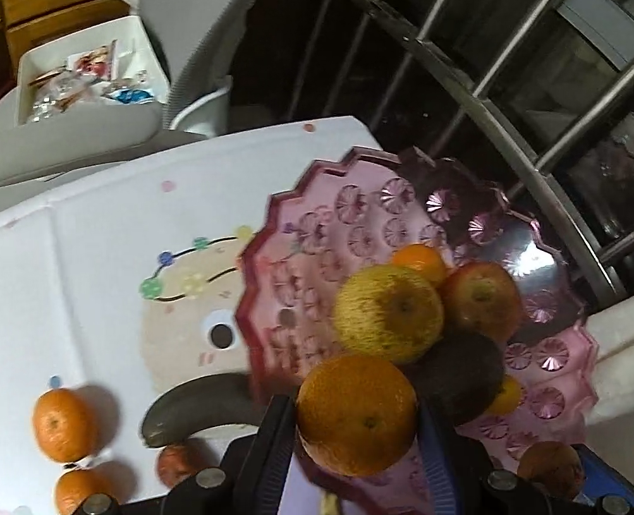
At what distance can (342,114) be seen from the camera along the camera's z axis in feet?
2.122

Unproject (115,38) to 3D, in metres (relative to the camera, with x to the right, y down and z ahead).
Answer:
(-0.395, -0.435, 0.596)

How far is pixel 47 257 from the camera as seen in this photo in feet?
0.828

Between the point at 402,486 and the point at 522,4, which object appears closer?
the point at 402,486

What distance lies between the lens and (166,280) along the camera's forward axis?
0.882ft

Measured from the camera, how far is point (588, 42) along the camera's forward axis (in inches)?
10.66

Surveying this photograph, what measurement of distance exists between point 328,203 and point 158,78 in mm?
445

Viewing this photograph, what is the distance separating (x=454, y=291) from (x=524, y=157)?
209 millimetres

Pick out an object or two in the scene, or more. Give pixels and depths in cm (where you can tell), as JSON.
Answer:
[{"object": "yellow pear", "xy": [390, 313], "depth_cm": 22.7}, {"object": "pink glass fruit bowl", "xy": [479, 233]}, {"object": "tablecloth", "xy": [99, 233], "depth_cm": 27.3}]

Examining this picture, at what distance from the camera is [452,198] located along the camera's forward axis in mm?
311

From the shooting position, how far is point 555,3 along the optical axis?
275 mm

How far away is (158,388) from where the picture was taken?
23.1cm

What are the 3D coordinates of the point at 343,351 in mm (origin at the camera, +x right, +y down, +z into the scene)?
(18, 65, 262)

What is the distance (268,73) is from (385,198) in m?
0.645

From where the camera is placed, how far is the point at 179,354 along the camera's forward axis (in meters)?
0.246

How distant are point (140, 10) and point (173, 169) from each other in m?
0.533

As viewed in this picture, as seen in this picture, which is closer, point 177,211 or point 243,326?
point 243,326

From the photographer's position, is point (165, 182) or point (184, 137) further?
point (184, 137)
